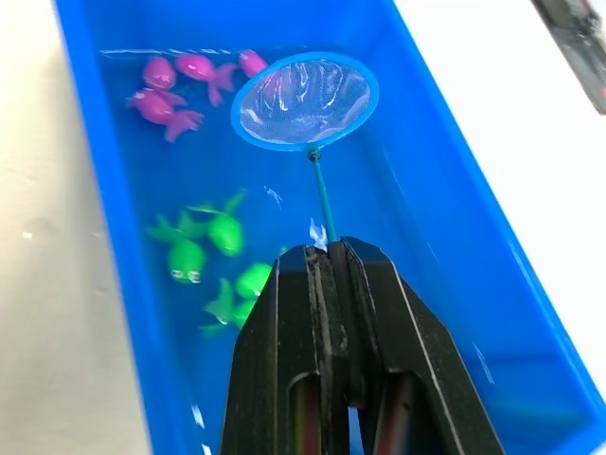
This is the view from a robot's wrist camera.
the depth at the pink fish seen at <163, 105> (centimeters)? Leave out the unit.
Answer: 21.6
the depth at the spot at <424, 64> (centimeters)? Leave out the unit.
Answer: 22.8
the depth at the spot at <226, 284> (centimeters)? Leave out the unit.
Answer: 19.9
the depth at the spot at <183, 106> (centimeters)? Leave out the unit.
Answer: 23.0
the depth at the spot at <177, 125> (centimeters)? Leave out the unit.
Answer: 22.1
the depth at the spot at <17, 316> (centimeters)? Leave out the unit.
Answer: 17.9
